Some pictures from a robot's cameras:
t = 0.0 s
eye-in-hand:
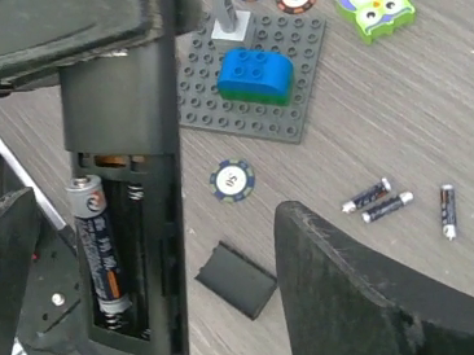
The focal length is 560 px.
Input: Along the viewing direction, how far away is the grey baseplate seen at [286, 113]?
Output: approximately 50.3 centimetres
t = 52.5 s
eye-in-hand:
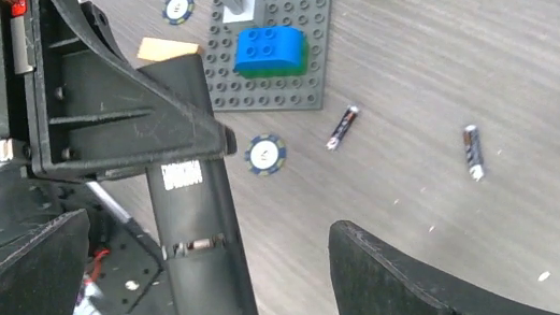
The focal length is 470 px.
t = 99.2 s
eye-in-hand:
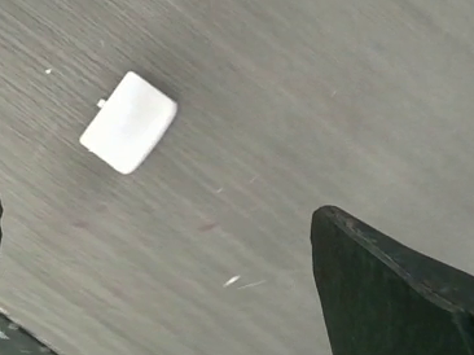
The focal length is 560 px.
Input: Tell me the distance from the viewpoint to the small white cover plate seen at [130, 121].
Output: approximately 31.0 centimetres
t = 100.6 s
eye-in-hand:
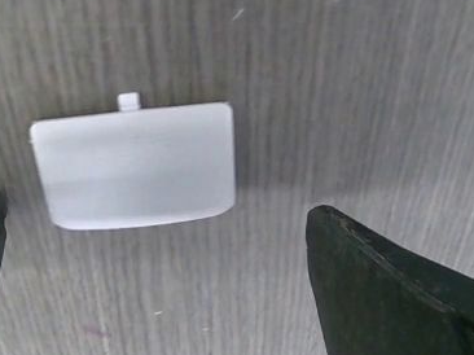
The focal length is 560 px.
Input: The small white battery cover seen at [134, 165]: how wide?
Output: approximately 5.1 centimetres
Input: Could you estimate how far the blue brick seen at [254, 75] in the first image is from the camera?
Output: approximately 48.0 centimetres
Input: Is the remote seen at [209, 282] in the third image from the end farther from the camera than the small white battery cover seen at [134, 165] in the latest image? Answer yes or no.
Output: yes
